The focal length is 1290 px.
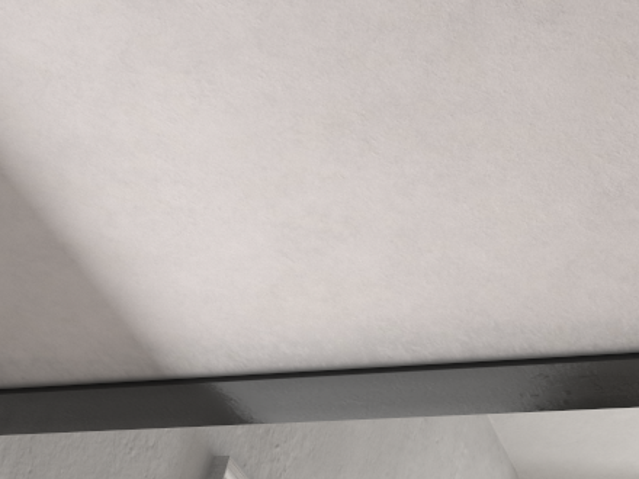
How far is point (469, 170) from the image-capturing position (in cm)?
195

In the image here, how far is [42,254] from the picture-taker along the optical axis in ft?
7.78

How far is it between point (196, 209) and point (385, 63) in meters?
0.50

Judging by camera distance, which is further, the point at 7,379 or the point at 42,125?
the point at 7,379

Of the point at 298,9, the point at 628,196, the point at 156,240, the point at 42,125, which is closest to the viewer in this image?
the point at 298,9

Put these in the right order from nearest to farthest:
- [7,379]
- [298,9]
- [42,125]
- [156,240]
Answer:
[298,9] → [42,125] → [156,240] → [7,379]

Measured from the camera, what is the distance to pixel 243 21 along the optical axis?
1832 mm

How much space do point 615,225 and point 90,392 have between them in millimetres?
1205

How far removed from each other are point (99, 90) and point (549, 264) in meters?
0.75

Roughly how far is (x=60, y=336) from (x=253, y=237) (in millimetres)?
567

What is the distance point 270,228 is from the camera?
217 centimetres

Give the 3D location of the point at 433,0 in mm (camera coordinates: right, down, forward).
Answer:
(152, -318, 1724)

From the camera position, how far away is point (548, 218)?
78.5 inches

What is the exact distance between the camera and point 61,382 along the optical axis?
2.70 metres

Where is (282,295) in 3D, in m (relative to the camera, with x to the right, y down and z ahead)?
(-0.06, 0.10, 2.31)

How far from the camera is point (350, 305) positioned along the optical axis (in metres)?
2.28

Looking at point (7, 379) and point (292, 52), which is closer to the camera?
point (292, 52)

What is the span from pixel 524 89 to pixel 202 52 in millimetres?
467

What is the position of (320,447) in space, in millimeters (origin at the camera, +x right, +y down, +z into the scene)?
(3, 711, 4404)

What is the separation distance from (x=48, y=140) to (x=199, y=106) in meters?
0.29

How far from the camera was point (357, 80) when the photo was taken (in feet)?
6.13

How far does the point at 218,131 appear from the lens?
2.02 m

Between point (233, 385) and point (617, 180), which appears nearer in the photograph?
point (617, 180)
